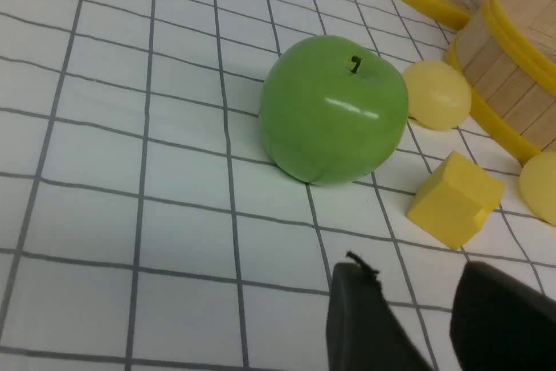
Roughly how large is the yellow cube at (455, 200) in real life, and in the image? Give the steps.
Real size ~ 4.7 cm
Opposite edges: (431, 234), (480, 167)
Size in pixels = sqrt((480 - 431)**2 + (234 - 167)**2) = 83 px
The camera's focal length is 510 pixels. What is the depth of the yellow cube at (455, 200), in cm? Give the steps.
Distance from the camera = focal length * real size / size in pixels = 510 * 4.7 / 83 = 28.9 cm
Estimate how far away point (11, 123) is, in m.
0.252
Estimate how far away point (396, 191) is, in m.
0.317
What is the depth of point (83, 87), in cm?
28.5
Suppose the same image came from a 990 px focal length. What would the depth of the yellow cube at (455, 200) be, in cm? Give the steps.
Distance from the camera = focal length * real size / size in pixels = 990 * 4.7 / 83 = 56.1 cm
